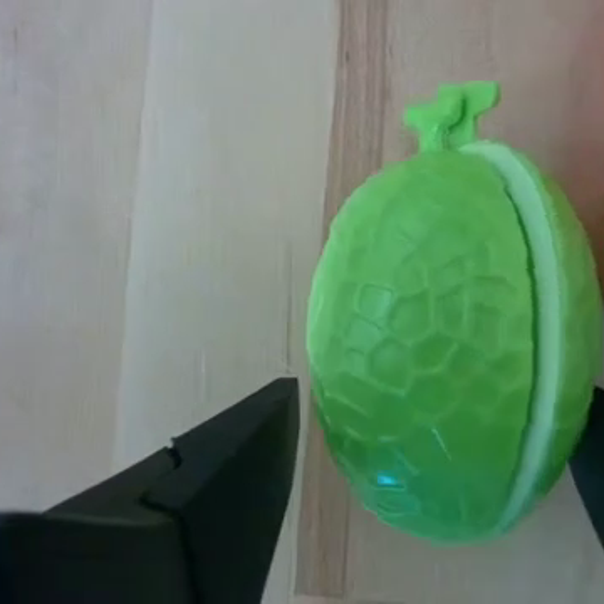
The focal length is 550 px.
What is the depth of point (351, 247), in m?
0.09
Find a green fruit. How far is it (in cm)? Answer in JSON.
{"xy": [453, 321], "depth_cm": 7.9}
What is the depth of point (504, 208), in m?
0.08
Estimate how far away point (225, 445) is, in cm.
7.5
